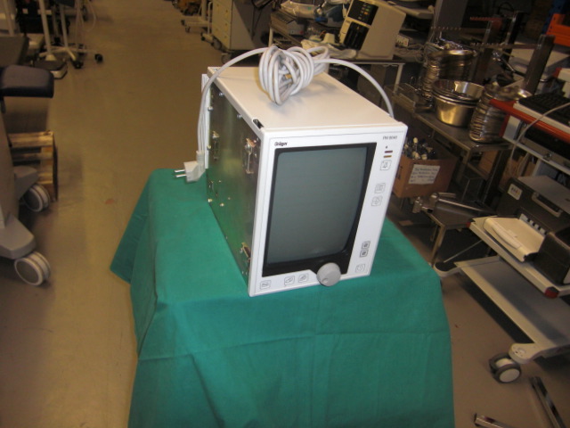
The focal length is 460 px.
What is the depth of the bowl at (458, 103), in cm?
215.5
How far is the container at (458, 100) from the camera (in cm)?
215.5
